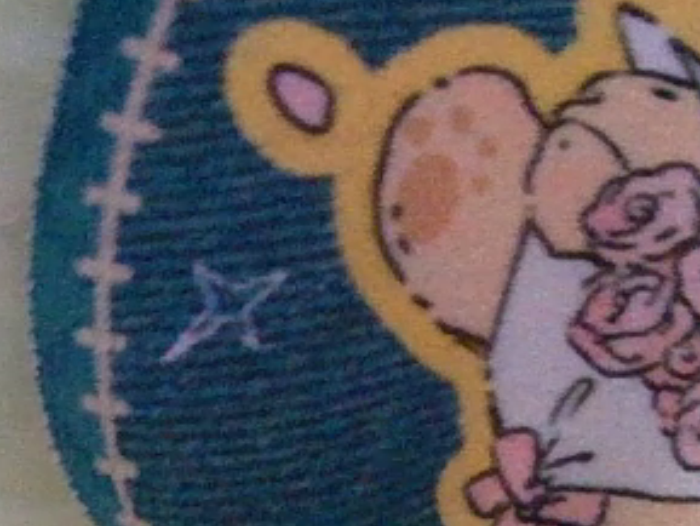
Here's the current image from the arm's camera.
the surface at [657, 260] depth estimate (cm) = 8.1
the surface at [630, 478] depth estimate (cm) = 8.7
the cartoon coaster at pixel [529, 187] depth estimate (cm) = 7.8
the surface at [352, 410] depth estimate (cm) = 8.0
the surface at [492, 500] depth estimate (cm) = 8.6
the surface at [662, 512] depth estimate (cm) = 8.9
